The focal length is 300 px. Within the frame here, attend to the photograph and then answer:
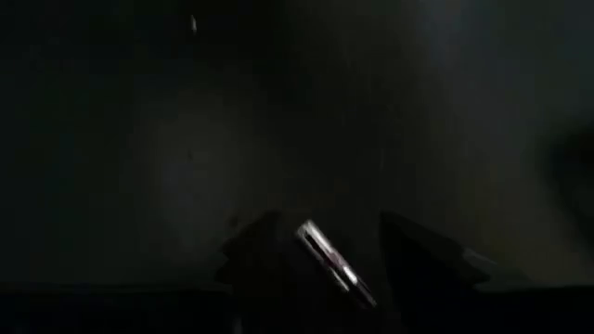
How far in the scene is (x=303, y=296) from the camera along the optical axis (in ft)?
0.419

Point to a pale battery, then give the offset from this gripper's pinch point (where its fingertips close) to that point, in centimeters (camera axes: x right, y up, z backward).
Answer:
(327, 260), offset (0.2, -2.2, -2.4)

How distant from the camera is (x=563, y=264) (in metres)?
0.144

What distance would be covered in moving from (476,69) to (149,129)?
7.22 inches

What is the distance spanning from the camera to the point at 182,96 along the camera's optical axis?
15.1 centimetres

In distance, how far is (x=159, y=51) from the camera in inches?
6.19

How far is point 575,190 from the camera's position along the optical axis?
6.21 inches

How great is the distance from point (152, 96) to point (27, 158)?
0.060 metres

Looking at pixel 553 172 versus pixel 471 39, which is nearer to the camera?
pixel 553 172

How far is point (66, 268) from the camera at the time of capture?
0.397 ft

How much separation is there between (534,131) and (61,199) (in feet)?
0.786

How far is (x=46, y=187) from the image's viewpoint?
0.130m

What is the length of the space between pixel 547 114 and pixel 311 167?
14.2 centimetres

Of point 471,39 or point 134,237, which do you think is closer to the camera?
point 134,237

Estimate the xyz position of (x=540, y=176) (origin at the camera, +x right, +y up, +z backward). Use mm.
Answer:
(128, -4, -158)

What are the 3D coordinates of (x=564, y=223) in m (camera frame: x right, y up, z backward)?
(0.134, -0.028, -0.151)

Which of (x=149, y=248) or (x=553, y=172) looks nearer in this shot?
(x=149, y=248)

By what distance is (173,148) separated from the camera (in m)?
0.142
